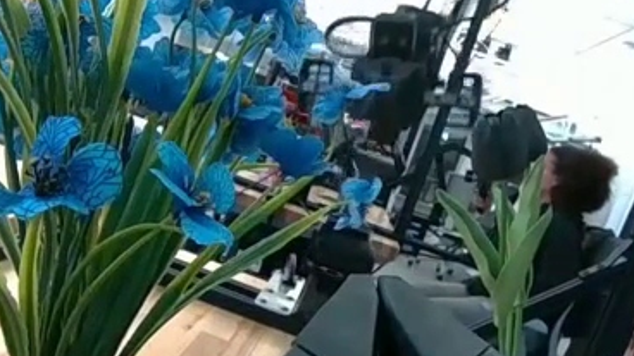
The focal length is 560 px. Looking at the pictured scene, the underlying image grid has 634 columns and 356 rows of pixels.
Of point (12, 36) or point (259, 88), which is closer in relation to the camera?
point (12, 36)

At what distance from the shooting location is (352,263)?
2.358 ft

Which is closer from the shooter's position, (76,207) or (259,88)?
(76,207)

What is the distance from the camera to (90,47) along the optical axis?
0.188m

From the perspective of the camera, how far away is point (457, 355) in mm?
70

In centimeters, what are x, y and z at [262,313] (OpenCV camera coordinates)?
(-7.1, 17.9, 72.5)

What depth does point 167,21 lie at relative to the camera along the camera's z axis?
206 millimetres

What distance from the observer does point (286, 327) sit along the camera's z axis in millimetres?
723

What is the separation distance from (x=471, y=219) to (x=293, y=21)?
0.770 feet

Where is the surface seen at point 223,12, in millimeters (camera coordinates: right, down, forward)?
(-33, -59, 204)

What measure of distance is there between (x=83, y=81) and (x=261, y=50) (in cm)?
6.2

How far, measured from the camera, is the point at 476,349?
7.2 centimetres

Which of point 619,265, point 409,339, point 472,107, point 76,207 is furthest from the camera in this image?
point 619,265

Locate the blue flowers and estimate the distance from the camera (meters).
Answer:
(90, 176), 0.140 meters

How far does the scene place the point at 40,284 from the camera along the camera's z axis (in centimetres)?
17.3

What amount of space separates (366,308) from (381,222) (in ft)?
6.199

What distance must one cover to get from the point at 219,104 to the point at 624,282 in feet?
2.123

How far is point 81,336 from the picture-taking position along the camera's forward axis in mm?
192
